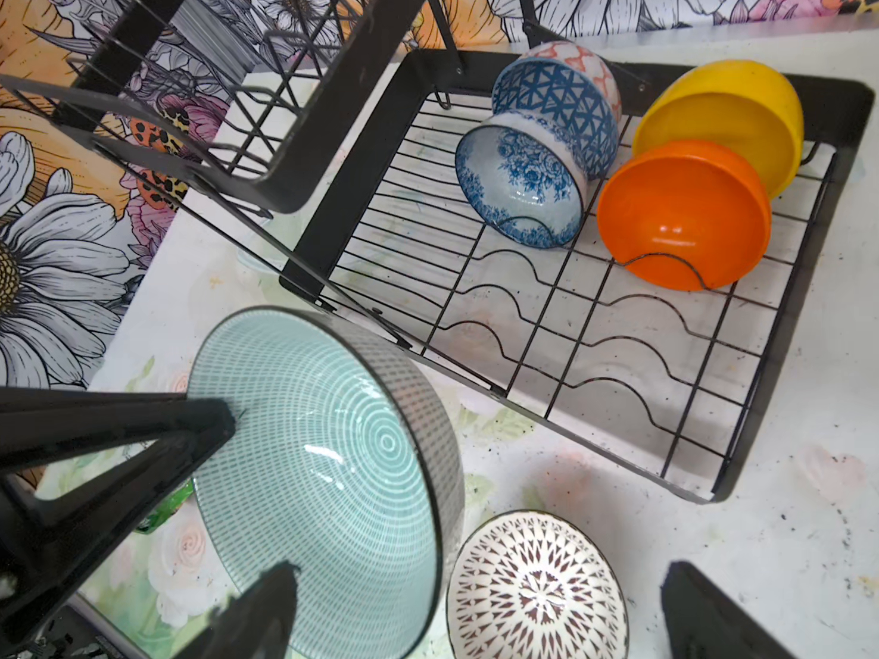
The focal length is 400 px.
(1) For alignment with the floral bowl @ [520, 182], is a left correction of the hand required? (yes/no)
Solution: no
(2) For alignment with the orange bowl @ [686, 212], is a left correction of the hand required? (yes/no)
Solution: no
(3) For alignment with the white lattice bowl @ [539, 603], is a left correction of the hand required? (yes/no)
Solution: no
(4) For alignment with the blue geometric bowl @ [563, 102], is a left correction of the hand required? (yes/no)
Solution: no
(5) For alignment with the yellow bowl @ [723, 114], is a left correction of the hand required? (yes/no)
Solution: no
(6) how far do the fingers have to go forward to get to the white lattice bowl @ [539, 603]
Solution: About 122 mm along the axis.
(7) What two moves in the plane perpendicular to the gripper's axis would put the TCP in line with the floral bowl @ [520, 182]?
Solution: In the gripper's frame, pointing the fingers straight at the floral bowl @ [520, 182] calls for a shift of 42 mm to the right and 55 mm up.
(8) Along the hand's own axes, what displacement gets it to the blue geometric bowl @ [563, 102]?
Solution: It's 65 mm to the right, 112 mm up and 277 mm forward in the gripper's frame.
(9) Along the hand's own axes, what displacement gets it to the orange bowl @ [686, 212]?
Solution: In the end effector's frame, the offset from the fingertips to the orange bowl @ [686, 212] is 156 mm to the right, 44 mm up and 244 mm forward.
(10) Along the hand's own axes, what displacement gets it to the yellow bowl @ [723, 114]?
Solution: In the gripper's own frame, the offset from the fingertips to the yellow bowl @ [723, 114] is 170 mm to the right, 103 mm up and 250 mm forward.
